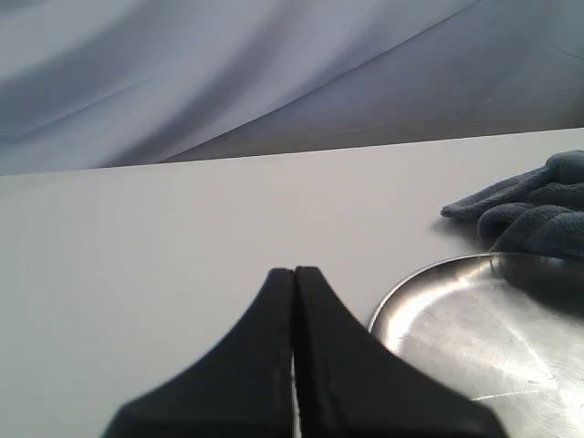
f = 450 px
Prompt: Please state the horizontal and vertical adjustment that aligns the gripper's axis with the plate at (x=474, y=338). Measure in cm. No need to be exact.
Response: 14 centimetres to the right, 15 centimetres down

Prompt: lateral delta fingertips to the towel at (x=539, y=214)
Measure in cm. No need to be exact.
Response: 21 centimetres to the right

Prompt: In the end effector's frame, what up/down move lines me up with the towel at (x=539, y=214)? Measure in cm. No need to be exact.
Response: 8 centimetres down

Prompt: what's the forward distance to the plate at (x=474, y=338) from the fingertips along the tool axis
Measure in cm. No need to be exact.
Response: 18 centimetres

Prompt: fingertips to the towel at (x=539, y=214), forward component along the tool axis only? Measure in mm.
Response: 254 millimetres

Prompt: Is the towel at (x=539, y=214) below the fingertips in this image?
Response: no

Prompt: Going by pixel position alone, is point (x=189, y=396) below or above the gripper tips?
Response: below

